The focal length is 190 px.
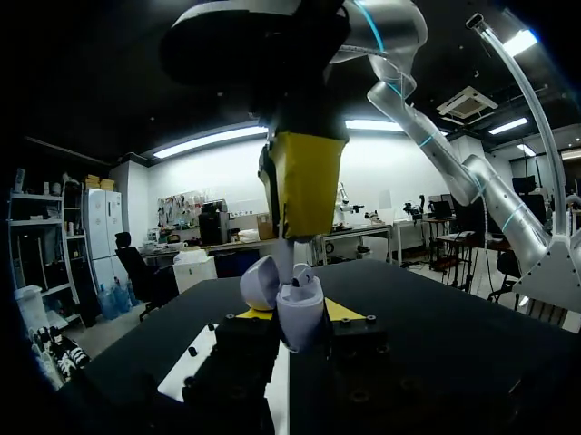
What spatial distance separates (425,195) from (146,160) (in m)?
5.743

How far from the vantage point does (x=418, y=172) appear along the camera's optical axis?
3.282 m

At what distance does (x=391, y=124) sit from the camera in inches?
107.56

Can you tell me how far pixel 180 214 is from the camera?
2939 millimetres

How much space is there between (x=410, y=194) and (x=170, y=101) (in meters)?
4.712

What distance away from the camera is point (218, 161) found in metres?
3.033

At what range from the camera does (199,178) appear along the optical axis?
118.07 inches

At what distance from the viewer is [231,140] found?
306.1cm

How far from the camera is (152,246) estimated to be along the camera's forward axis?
244.0cm

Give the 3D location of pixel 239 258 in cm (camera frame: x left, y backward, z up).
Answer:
(95.1, -268.6, -44.8)

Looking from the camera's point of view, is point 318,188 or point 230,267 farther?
point 230,267

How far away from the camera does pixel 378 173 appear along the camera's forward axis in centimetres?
322.7

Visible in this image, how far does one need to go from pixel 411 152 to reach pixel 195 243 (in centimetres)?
445.7

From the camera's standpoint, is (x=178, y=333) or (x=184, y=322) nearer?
(x=178, y=333)

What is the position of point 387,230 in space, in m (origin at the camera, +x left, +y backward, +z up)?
(-1.091, -2.351, -0.031)

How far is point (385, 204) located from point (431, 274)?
127.9 centimetres

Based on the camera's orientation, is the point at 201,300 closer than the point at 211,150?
Yes
